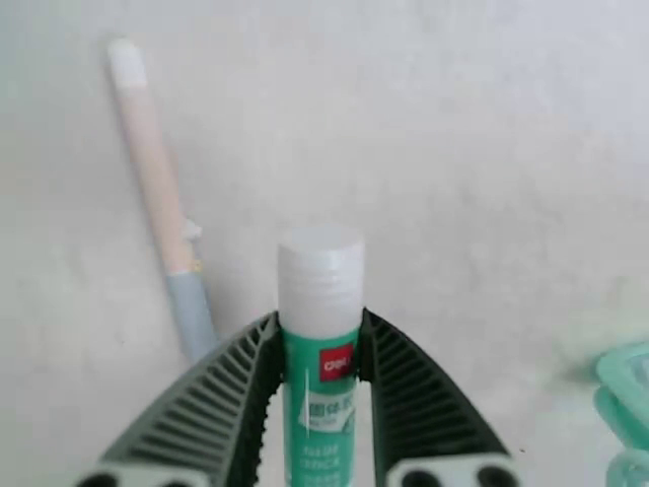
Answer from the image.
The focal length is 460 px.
Would you say the glue stick at pixel (321, 266) sits under 9 cm away from the camera?
=> no
Camera distance of the table at pixel (456, 152)?
=> ~19.3 cm
So how far away from us is the spot at (636, 107) in this picture?
=> ~19.0 cm
Distance of the table at pixel (456, 152) relative to the glue stick at pixel (321, 266)?
=> ~10.8 cm
Give the 3D distance separating the spot at (80, 362) and the spot at (151, 164).
=> ~9.8 cm
